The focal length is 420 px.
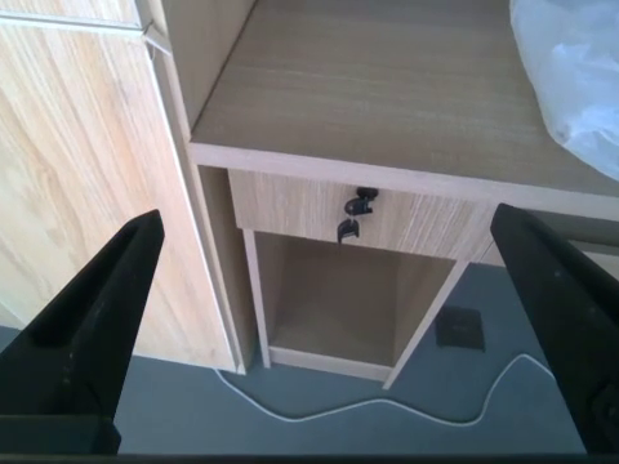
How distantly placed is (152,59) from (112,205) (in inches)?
8.10

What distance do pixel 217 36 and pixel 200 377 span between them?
2.443 feet

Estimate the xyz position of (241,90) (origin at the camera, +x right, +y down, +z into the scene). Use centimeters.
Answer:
(-7.0, -14.7, 44.0)

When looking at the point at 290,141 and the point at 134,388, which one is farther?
the point at 134,388

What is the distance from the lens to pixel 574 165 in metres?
0.397

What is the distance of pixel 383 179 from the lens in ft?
1.285

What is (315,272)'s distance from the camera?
38.13 inches

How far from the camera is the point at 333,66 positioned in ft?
1.551

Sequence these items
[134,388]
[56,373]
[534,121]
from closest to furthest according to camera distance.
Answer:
1. [56,373]
2. [534,121]
3. [134,388]

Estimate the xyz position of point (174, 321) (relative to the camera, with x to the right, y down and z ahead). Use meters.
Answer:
(-0.229, 0.153, 0.704)

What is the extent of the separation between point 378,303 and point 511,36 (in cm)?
57.4

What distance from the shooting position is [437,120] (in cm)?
42.6

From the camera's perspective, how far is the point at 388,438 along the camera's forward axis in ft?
2.916

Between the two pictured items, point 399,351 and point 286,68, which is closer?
point 286,68

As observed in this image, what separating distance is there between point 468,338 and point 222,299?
0.650 m

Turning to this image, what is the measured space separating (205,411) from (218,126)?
70.7 centimetres

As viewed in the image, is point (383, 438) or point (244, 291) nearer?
point (244, 291)

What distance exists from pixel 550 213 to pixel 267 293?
0.451 meters

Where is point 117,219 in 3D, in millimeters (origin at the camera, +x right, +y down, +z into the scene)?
(-225, -14, 485)

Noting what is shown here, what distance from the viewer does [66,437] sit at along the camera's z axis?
6.2 centimetres

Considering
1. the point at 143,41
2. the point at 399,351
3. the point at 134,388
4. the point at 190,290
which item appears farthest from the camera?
the point at 134,388

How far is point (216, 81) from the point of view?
445 millimetres

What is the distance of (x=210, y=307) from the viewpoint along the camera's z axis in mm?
643
